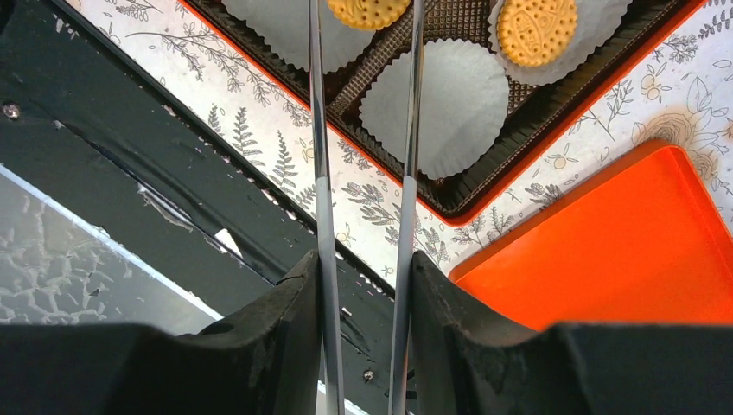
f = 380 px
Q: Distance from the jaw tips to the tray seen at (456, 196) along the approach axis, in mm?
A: About 90 mm.
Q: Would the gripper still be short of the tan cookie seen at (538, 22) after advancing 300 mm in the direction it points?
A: No.
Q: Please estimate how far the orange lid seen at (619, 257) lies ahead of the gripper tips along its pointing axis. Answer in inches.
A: About 3.6 in.
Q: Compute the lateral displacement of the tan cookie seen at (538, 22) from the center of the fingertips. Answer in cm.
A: Right by 10.3 cm.
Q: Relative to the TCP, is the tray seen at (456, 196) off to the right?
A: Yes.
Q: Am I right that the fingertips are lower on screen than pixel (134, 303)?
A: No.
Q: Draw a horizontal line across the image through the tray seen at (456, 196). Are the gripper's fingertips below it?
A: Yes.
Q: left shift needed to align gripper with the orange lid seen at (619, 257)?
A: No.
